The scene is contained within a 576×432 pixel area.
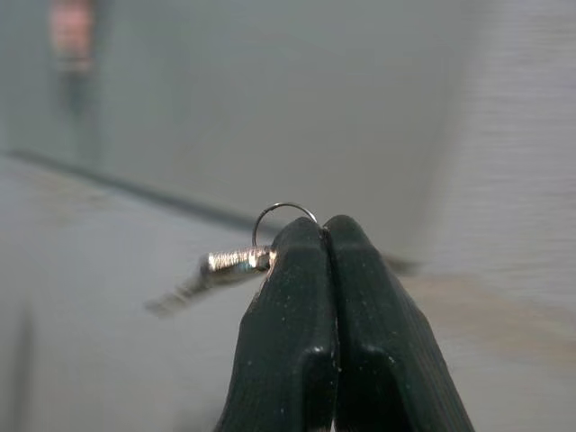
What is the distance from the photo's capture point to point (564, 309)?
0.586ft

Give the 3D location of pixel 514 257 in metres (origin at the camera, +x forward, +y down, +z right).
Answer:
(0.179, 0.023, 0.112)

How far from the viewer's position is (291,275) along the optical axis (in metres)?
0.067

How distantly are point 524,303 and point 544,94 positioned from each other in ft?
0.337

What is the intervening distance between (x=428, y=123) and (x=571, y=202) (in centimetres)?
7.1

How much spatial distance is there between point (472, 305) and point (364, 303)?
0.537 feet

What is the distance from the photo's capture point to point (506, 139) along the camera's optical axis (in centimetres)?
16.3

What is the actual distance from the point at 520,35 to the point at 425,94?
0.134ft

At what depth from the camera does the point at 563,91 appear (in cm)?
14.9

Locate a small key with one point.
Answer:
[216,267]

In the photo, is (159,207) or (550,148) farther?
(159,207)

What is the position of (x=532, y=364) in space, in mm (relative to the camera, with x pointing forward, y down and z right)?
(195, 82, 131)

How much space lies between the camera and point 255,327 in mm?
60

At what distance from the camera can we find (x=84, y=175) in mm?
287

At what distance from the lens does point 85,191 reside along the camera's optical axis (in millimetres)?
294

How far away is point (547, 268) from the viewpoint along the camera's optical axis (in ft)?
0.574

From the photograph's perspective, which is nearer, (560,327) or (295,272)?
(295,272)

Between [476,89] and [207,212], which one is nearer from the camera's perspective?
[476,89]
